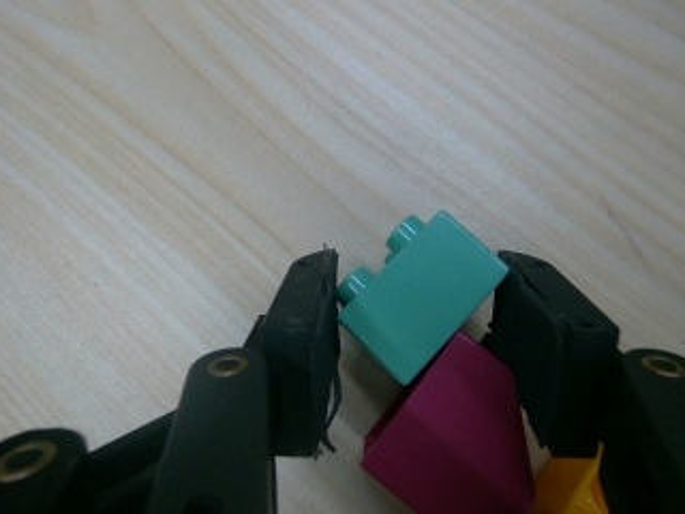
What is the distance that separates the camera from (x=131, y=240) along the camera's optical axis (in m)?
0.132

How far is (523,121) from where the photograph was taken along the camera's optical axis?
0.133m

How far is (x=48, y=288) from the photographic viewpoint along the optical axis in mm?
130

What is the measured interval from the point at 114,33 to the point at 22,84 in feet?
0.102

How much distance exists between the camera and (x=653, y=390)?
0.059m

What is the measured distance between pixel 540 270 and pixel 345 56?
0.303 feet

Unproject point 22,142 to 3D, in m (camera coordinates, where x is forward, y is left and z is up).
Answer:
(0.142, 0.093, 0.033)

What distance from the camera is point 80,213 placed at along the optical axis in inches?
5.32

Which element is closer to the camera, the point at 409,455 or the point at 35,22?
the point at 409,455

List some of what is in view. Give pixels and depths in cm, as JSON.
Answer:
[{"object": "pale wood-grain table", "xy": [138, 140], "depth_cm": 14.0}, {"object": "studded teal plastic brick", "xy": [420, 294], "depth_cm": 8.7}]

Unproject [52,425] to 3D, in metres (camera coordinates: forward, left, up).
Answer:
(0.122, 0.073, -0.043)

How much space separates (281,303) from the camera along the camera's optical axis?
0.257ft

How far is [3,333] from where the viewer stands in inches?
5.04

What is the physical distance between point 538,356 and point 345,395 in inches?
2.22

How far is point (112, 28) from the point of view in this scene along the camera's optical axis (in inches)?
5.90

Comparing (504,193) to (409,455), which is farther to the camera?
(504,193)

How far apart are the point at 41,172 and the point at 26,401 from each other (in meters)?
0.063
